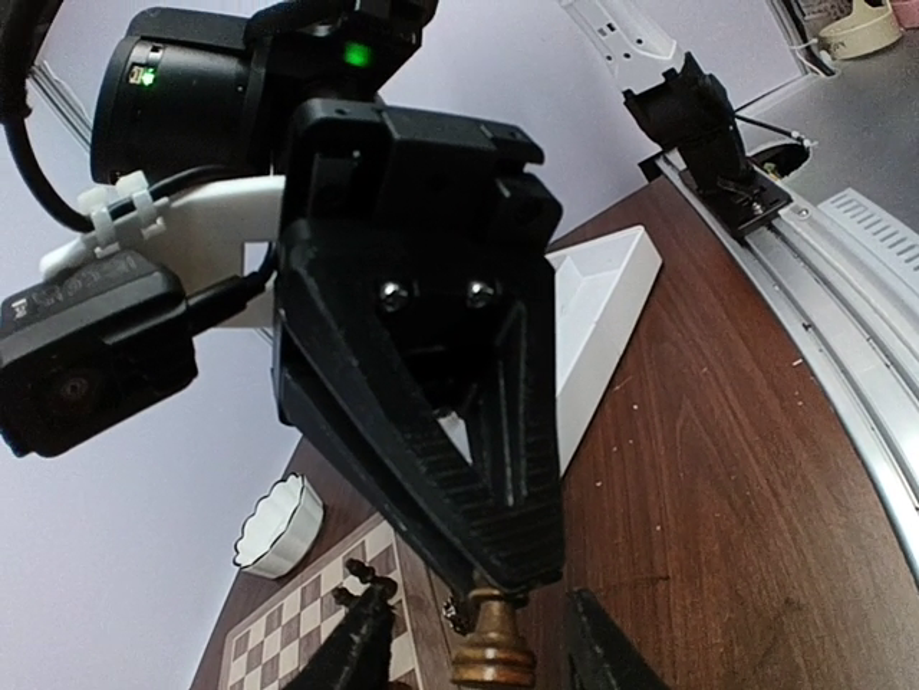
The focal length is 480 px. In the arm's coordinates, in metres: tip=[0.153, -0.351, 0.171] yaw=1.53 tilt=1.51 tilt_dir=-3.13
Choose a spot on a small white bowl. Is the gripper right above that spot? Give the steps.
Small white bowl: at (285, 532)
Where the gripper would land: (478, 609)
Offset right in the picture ≈ -0.348 m
Offset up in the picture ≈ 0.264 m
Picture right, in the arm's axes = (cos(yaw), sin(yaw)) = (cos(1.53), sin(1.53)) = (0.041, 0.999)
Picture up, in the arm's axes = (-sin(yaw), cos(yaw)) = (-0.999, 0.041)
Move = offset right · picture right + offset up · picture up = -0.348 · (0.041, 0.999) + 0.264 · (-0.999, 0.041) = (-0.278, -0.337) m
Target = tip + move = (0.153, -0.351) + (-0.278, -0.337) = (-0.125, -0.688) m
Length of the move = √((-0.278)² + (-0.337)²) = 0.437 m
Lined up (within 0.02 m)? 0.437 ≥ 0.02, so no
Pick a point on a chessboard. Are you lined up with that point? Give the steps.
Chessboard: at (269, 647)
Where the gripper would land: (478, 609)
Offset right in the picture ≈ -0.344 m
Offset up in the picture ≈ 0.131 m (measured in the arm's xy plane; from this camera angle, the point appears below the landing spot)
Picture right, in the arm's axes = (cos(yaw), sin(yaw)) = (cos(1.53), sin(1.53)) = (0.041, 0.999)
Picture up, in the arm's axes = (-sin(yaw), cos(yaw)) = (-0.999, 0.041)
Move = offset right · picture right + offset up · picture up = -0.344 · (0.041, 0.999) + 0.131 · (-0.999, 0.041) = (-0.145, -0.338) m
Target = tip + move = (0.153, -0.351) + (-0.145, -0.338) = (0.008, -0.689) m
Length of the move = √((-0.145)² + (-0.338)²) = 0.368 m
Lined up (within 0.02 m)? 0.368 ≥ 0.02, so no
